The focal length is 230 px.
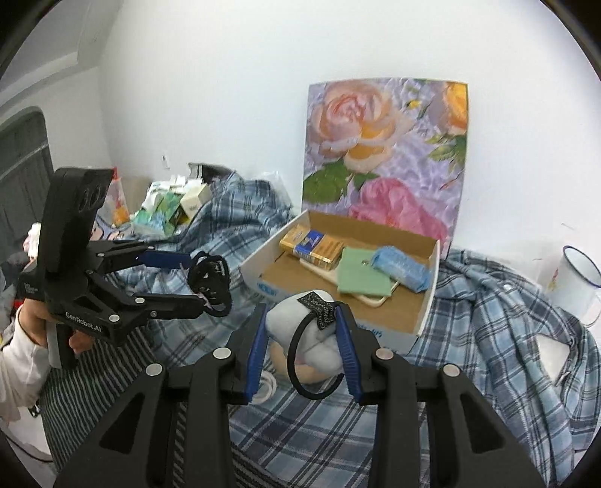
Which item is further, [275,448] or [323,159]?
[323,159]

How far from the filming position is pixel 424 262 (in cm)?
32.4

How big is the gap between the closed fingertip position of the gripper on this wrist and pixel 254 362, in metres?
0.055

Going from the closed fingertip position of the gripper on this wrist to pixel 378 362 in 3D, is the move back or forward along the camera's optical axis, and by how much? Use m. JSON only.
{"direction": "back", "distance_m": 0.059}

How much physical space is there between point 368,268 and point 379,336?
10.8cm

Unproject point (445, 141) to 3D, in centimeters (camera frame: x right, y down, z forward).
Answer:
(21.4, -16.2, 26.3)

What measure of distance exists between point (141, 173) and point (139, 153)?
159 mm

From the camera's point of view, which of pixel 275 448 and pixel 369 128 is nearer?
pixel 275 448

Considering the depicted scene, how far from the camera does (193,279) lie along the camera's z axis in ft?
0.589

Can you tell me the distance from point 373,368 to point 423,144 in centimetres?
33.7

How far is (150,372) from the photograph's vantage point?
60 mm

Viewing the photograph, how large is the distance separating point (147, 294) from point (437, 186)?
0.373m

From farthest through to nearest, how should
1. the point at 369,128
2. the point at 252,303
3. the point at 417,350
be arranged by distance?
the point at 369,128, the point at 252,303, the point at 417,350

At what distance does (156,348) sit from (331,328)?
25.7 centimetres

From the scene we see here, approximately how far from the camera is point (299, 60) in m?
0.362

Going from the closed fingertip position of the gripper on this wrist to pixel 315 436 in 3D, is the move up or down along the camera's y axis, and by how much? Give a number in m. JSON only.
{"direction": "down", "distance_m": 0.126}

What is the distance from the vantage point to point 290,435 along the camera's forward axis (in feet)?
0.514

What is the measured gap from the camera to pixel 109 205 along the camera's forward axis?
20.61 inches

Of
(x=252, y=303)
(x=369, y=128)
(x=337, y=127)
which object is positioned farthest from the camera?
(x=337, y=127)

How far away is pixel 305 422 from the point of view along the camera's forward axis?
0.166 metres

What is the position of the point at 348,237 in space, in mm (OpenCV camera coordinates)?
(84, -24, 397)

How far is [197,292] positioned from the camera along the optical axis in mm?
176

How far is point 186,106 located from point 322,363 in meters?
0.896

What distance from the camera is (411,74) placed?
0.266 metres

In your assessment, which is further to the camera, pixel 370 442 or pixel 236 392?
pixel 370 442

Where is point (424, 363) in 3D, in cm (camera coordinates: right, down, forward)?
(13.3, 12.0, 20.0)

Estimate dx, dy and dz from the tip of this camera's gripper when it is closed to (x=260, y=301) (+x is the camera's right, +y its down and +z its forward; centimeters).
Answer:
(-5.4, 3.2, 17.7)
